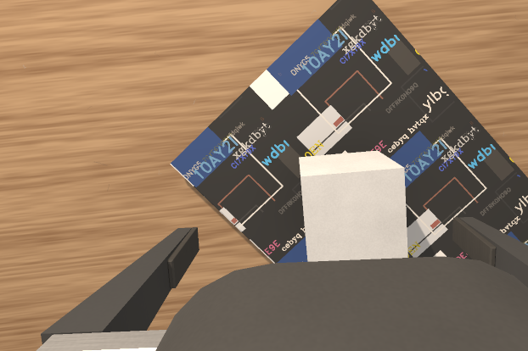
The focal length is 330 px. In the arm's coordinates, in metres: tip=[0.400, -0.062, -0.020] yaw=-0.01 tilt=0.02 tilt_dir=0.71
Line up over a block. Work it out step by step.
Block: at (353, 207)
Where the gripper would land: (323, 221)
Error right in the image ≈ 0.014 m
Error up in the image ≈ 0.006 m
Image right, in the arm's axes = (cos(yaw), sin(yaw)) = (cos(-0.01), sin(-0.01)) = (1.000, -0.010)
Image up, in the arm's axes = (-sin(yaw), cos(yaw)) = (0.010, 1.000)
Move = error right × image right + error up × image up = 0.014 × (1.000, -0.010) + 0.006 × (0.010, 1.000) = (0.014, 0.006) m
New position = tip + move = (0.400, -0.062) + (0.014, 0.006) = (0.414, -0.056) m
Distance to move = √(0.014² + 0.006²) = 0.015 m
Already lined up (within 0.02 m)? 0.015 < 0.02, so yes
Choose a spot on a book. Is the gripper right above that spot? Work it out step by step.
Book: at (357, 110)
Where the gripper would land: (323, 221)
Error right in the image ≈ 0.026 m
Error up in the image ≈ 0.047 m
Image right, in the arm's axes = (cos(yaw), sin(yaw)) = (cos(-0.01), sin(-0.01)) = (1.000, -0.010)
Image up, in the arm's axes = (-sin(yaw), cos(yaw)) = (0.010, 1.000)
Move = error right × image right + error up × image up = 0.026 × (1.000, -0.010) + 0.047 × (0.010, 1.000) = (0.026, 0.047) m
New position = tip + move = (0.400, -0.062) + (0.026, 0.047) = (0.426, -0.015) m
Distance to move = √(0.026² + 0.047²) = 0.054 m
Lined up (within 0.02 m)? 0.054 ≥ 0.02, so no
